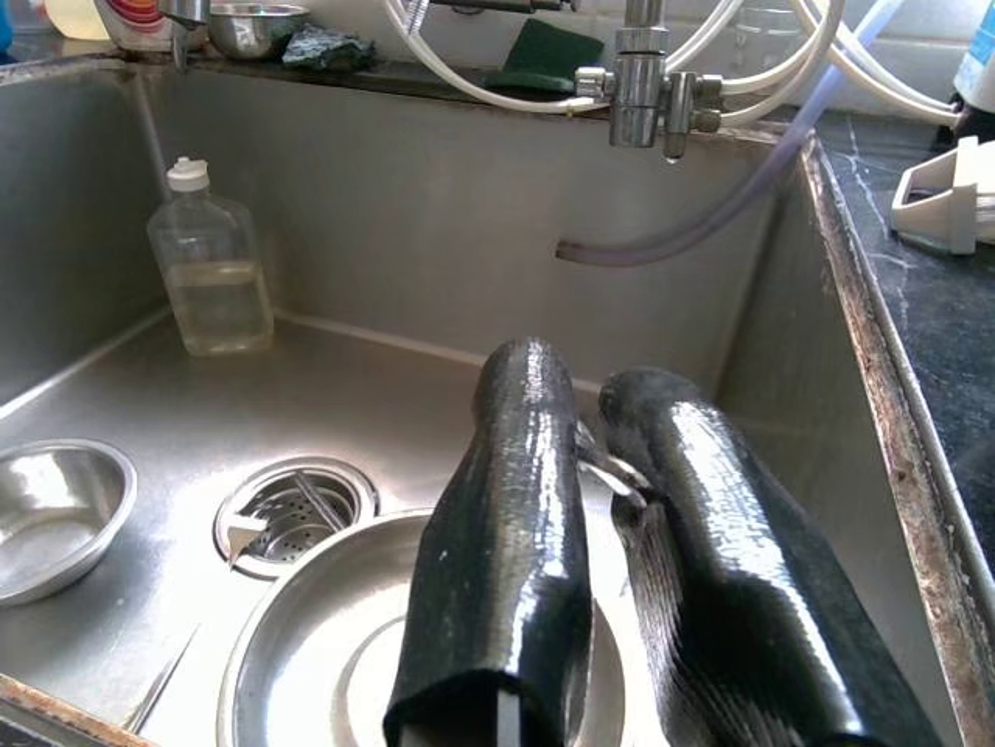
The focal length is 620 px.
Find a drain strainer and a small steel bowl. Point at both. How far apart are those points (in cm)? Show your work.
Drain strainer: at (296, 505), depth ≈ 43.2 cm
Small steel bowl: at (47, 514), depth ≈ 39.5 cm
Offset across the image ≈ 14.9 cm
Depth offset = 43.2 − 39.5 = 3.7 cm
Straight-line distance = √(offset across the image² + depth offset²) = √(14.9² + 3.7²) = 15.4 cm
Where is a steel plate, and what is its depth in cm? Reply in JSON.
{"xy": [313, 638], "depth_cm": 33.4}
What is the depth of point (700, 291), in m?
0.446
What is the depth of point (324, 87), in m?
0.468
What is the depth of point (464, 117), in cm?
44.2
